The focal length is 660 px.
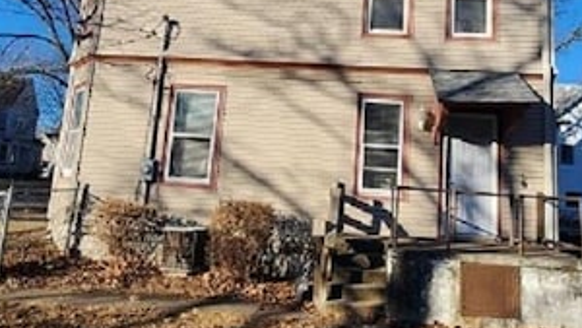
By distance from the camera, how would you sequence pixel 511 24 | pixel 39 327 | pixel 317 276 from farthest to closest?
pixel 511 24, pixel 317 276, pixel 39 327

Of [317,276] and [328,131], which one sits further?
[328,131]

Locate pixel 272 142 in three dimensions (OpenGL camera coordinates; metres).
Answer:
(-0.33, 0.43, -12.76)

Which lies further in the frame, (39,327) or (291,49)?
(291,49)

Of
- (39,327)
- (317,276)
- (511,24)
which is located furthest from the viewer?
(511,24)

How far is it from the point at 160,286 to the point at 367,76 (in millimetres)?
5355

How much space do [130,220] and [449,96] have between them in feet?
19.9

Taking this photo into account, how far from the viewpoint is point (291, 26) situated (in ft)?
42.6

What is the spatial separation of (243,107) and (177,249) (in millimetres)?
3010

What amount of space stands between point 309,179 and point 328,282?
2.87m

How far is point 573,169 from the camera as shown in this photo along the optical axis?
31958mm

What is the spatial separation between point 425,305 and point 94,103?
7728 mm

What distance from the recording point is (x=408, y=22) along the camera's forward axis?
41.7 ft

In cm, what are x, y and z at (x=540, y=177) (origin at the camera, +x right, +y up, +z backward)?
(466, -25, -1208)

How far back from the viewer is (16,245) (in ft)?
43.7

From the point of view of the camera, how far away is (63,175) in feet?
47.4

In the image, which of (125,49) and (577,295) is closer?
(577,295)

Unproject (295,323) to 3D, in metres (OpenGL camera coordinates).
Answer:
(0.09, -2.14, -9.25)

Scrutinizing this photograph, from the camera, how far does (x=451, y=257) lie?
32.2ft

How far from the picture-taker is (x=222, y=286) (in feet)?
36.4

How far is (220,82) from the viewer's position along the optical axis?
13059mm

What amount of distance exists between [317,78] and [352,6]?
1620mm

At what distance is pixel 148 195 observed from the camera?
13.0 m
